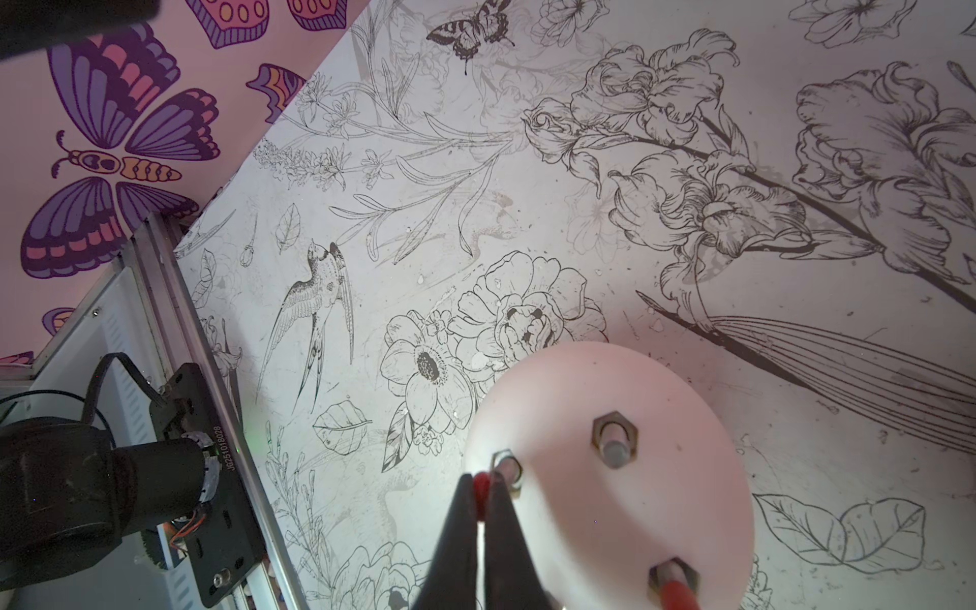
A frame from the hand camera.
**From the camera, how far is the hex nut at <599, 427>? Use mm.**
Somewhere near 114 millimeters.

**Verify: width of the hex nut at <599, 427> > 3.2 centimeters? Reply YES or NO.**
NO

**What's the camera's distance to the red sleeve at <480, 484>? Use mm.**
About 93 millimeters.

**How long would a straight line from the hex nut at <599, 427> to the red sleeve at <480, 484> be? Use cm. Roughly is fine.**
Straight line: 5 centimeters.

